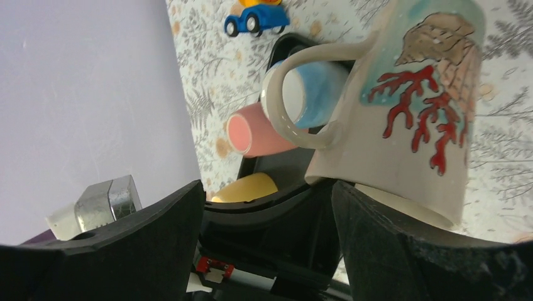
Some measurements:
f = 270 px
How far left or right of the fingertips is the mug handle? Use centimetres. Answer: It's 3.7 cm to the right.
How far left or right of the fingertips is the yellow mug at pixel (254, 186)? Use centimetres. Answer: It's 2.5 cm to the left.
what is distance of the mug handle to the camera
Use centimetres. Answer: It's 16.4 cm away.
After a 30 cm push forward along its pointing axis, is the end effector still shy of the yellow mug at pixel (254, 186)? Yes or no? Answer: No.
